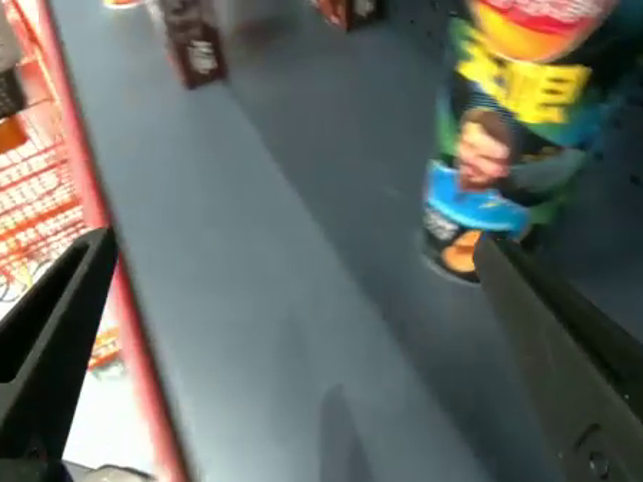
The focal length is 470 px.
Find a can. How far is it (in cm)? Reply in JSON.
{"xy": [546, 52], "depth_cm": 16.2}
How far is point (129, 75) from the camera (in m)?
0.474
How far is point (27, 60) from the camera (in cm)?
62.9
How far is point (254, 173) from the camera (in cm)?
36.4
